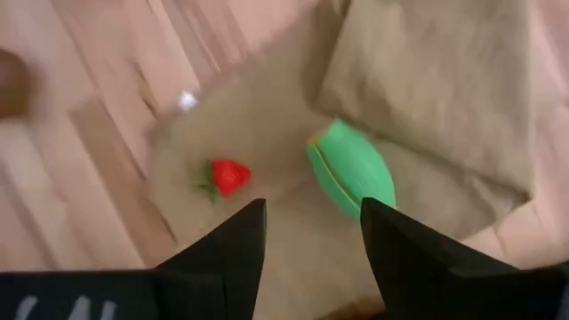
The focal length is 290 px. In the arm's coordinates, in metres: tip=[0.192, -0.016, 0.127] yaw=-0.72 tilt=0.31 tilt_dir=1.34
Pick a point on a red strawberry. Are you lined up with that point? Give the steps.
Red strawberry: at (228, 173)
Going straight down, the gripper lands at: (326, 171)
Offset right in the picture ≈ -0.080 m
Offset up in the picture ≈ -0.005 m
Picture right, in the arm's axes = (cos(yaw), sin(yaw)) = (cos(-0.72), sin(-0.72)) = (0.752, -0.659)
Picture up, in the arm's axes = (-sin(yaw), cos(yaw)) = (0.659, 0.752)
Move = offset right * picture right + offset up * picture up = -0.080 * (0.752, -0.659) + (-0.005) * (0.659, 0.752) = (-0.063, 0.049) m
Target = tip + move = (0.192, -0.016) + (-0.063, 0.049) = (0.129, 0.033) m
Length of the move = sqrt((-0.063)^2 + 0.049^2) = 0.080 m
Lined up (within 0.02 m)? 0.080 >= 0.02, so no
